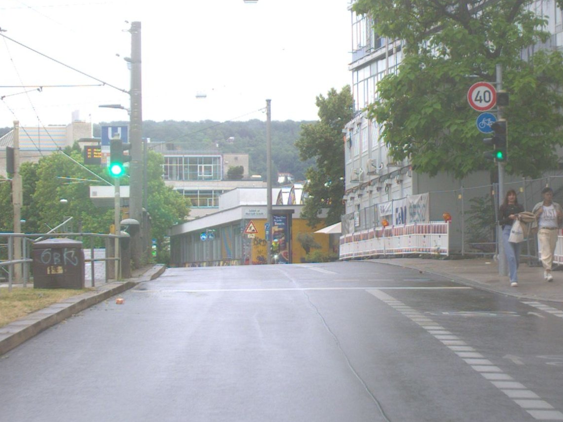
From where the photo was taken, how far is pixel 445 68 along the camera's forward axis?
49489 mm

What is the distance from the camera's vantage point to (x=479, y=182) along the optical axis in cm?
5461

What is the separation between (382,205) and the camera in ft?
213

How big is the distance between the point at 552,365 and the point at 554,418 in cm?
433

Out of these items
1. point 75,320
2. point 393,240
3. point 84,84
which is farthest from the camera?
point 393,240

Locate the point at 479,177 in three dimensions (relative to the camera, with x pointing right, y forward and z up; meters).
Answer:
(6.43, 54.59, 1.08)

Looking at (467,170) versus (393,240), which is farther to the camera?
(393,240)

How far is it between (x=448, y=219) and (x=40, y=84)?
42.4 ft

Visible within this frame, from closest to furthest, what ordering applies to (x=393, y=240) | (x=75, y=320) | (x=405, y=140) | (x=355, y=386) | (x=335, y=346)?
(x=355, y=386) < (x=335, y=346) < (x=75, y=320) < (x=405, y=140) < (x=393, y=240)

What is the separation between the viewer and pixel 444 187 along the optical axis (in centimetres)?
5453

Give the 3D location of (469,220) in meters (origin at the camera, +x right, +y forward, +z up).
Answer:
(6.08, 54.54, -0.30)

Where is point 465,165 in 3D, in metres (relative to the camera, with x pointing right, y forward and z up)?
(5.60, 51.14, 1.38)

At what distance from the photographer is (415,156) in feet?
169

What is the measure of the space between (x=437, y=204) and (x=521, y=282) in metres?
21.6

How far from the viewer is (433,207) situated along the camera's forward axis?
173 feet

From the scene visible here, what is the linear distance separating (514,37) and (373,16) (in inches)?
166

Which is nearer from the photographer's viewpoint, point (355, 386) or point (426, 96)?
point (355, 386)

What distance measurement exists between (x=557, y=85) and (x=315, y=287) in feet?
69.5

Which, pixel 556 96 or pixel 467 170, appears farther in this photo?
pixel 467 170

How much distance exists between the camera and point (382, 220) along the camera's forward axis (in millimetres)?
65154

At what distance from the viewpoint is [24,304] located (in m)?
21.4

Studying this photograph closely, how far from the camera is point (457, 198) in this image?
54562 millimetres

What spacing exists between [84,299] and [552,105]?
27.0 m
